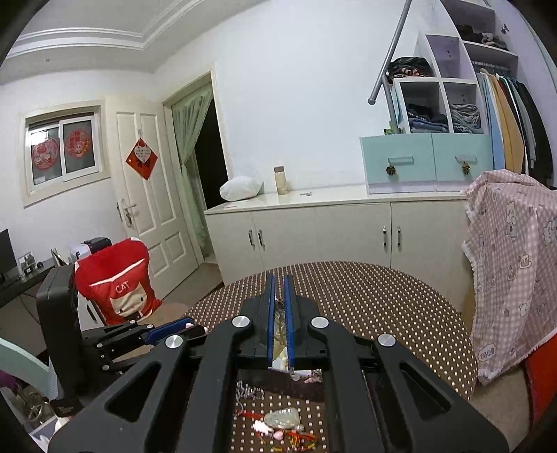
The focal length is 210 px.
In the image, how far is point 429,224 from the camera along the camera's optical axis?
0.81m

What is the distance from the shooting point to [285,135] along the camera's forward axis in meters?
1.45

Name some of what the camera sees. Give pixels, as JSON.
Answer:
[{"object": "jade pendant", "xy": [281, 417]}]

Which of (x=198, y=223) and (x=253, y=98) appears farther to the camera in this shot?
(x=198, y=223)

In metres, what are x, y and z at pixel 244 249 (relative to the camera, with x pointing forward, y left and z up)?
(1.336, 0.207, -0.138)

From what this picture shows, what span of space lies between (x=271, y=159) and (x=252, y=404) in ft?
5.07

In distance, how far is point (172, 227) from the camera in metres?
2.09

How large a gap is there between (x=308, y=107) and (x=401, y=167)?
2.565ft

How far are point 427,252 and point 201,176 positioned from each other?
2.50 metres

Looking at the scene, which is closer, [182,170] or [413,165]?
[413,165]

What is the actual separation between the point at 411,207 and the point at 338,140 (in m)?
0.70

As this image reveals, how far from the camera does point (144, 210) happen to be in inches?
67.54

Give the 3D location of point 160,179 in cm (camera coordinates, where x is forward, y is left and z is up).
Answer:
(193.2, 119.8, 49.2)

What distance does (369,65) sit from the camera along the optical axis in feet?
3.33

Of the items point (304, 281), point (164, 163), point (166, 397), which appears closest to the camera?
point (166, 397)

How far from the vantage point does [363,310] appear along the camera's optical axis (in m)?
0.36

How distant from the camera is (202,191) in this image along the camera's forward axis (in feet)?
8.52

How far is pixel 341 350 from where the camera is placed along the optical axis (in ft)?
0.20
